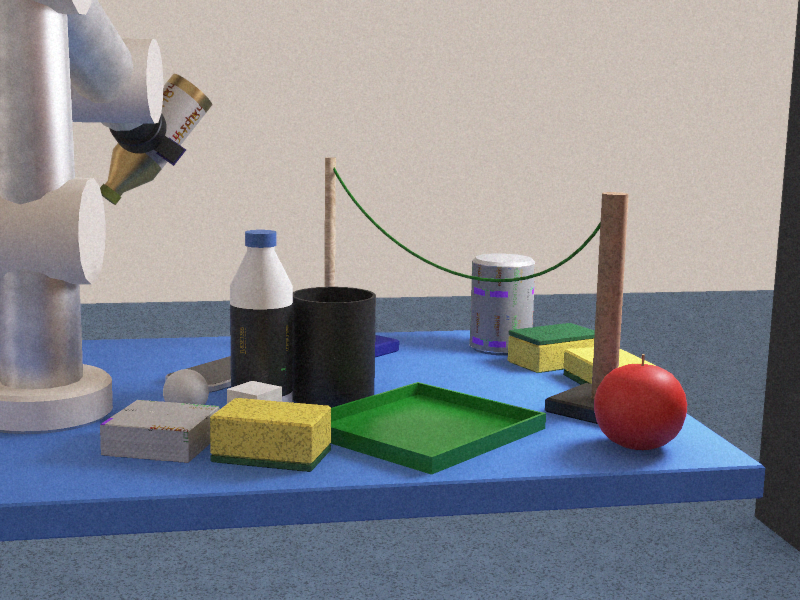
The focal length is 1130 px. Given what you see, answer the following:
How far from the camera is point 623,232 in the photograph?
41.67 inches

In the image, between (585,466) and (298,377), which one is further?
(298,377)

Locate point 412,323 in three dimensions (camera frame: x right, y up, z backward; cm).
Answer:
(5.7, -10.7, -516.4)

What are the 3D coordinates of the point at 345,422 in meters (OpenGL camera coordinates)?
(-0.051, -0.114, -1.048)

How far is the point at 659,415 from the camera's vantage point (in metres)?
0.958

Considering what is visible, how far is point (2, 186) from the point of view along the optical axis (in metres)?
0.988

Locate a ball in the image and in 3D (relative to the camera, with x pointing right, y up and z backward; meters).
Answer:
[186, 388], at (-0.199, -0.082, -1.051)

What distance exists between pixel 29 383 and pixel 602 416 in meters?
0.513

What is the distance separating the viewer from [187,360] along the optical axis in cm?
127.2

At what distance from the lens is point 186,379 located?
1055mm

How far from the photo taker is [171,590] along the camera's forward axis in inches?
97.72

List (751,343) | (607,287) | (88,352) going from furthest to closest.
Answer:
(751,343)
(88,352)
(607,287)

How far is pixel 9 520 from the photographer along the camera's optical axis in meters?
0.848

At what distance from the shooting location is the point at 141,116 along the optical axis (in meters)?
1.284

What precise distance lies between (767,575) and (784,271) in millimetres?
733

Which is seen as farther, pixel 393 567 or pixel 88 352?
pixel 393 567

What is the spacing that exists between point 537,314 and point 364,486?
456.2 centimetres

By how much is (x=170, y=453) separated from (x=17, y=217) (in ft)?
0.815
